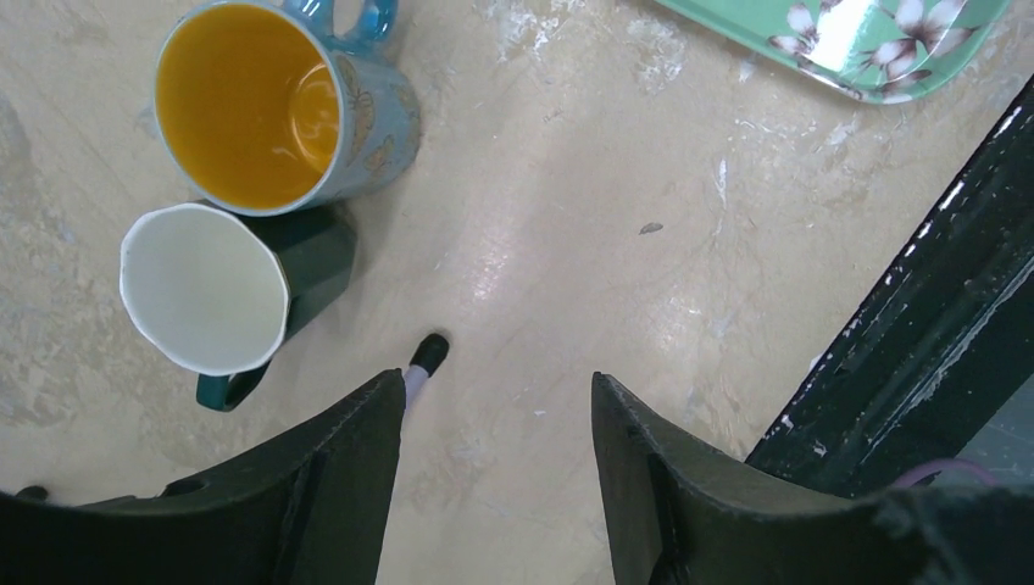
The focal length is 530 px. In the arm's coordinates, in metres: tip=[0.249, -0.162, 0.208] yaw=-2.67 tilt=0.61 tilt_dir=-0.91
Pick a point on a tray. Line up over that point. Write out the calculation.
Tray: pixel (884, 49)
Going straight down, the gripper lands at: (550, 261)
Error right in the image ≈ 0.181 m
Error up in the image ≈ 0.124 m
Image right, in the arm's axes = (cos(yaw), sin(yaw)) = (cos(-2.67), sin(-2.67)) = (-0.891, -0.454)
Image up, in the arm's axes = (-sin(yaw), cos(yaw)) = (0.454, -0.891)
Move = error right * image right + error up * image up = 0.181 * (-0.891, -0.454) + 0.124 * (0.454, -0.891) = (-0.105, -0.193) m
Target = tip + move = (0.249, -0.162) + (-0.105, -0.193) = (0.144, -0.355) m
Length of the move = sqrt((-0.105)^2 + (-0.193)^2) = 0.220 m
Lined up already (within 0.02 m)? 0.220 >= 0.02, so no
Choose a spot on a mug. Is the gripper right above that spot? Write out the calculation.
Mug: pixel (231, 279)
Going straight down, the gripper lands at: (550, 261)
Error right in the image ≈ -0.142 m
Error up in the image ≈ 0.006 m, after correcting for the viewing angle (in raw pixels, the point is below the landing spot)
Image right, in the arm's axes = (cos(yaw), sin(yaw)) = (cos(-2.67), sin(-2.67)) = (-0.891, -0.454)
Image up, in the arm's axes = (-sin(yaw), cos(yaw)) = (0.454, -0.891)
Move = error right * image right + error up * image up = -0.142 * (-0.891, -0.454) + 0.006 * (0.454, -0.891) = (0.129, 0.059) m
Target = tip + move = (0.249, -0.162) + (0.129, 0.059) = (0.378, -0.103) m
Length of the move = sqrt(0.129^2 + 0.059^2) = 0.142 m
Lined up (within 0.02 m)? 0.142 >= 0.02, so no
